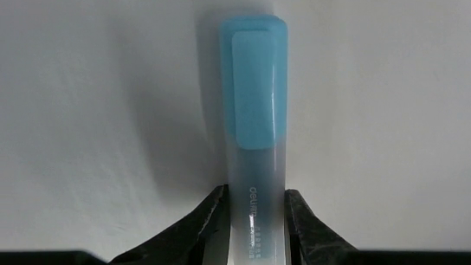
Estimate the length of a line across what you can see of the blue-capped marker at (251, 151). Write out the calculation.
Real size ≈ 2.2 cm
Endpoints: (227, 151), (284, 151)
Apparent size = 284 - 227 = 57 px
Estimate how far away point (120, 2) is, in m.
0.110
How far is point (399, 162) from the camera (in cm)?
17.7
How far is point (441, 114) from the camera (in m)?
0.171
